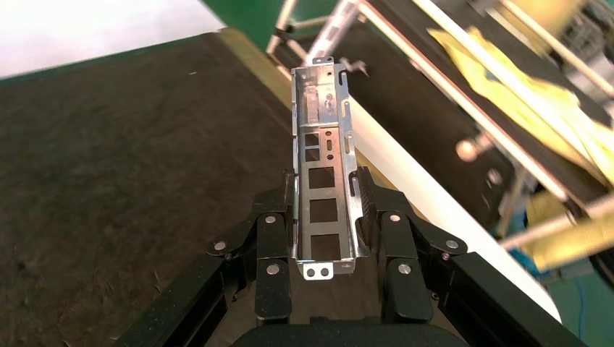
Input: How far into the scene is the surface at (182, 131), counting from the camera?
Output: 34.4 cm
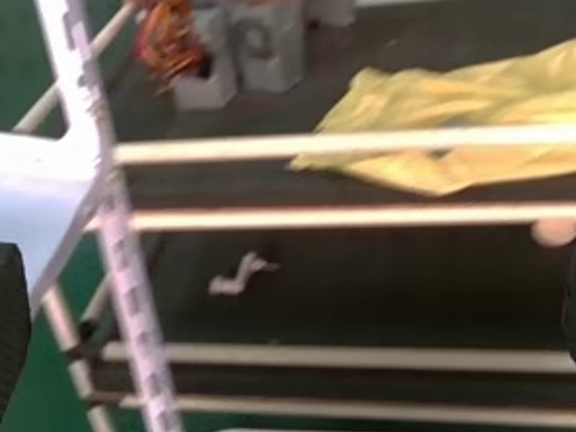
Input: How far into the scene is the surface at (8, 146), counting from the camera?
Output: 67.3 cm
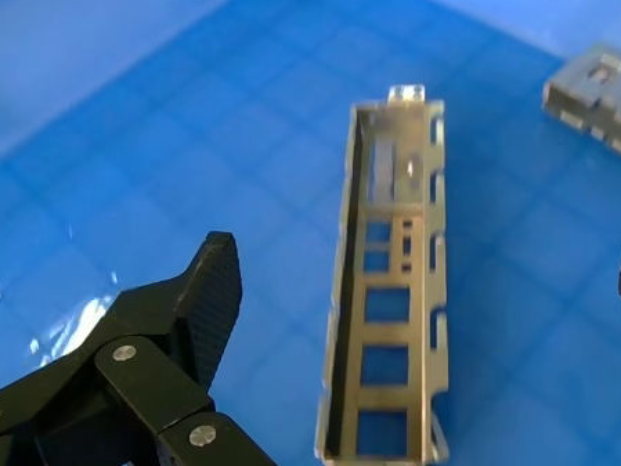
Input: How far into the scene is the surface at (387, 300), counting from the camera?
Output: 20.2 cm
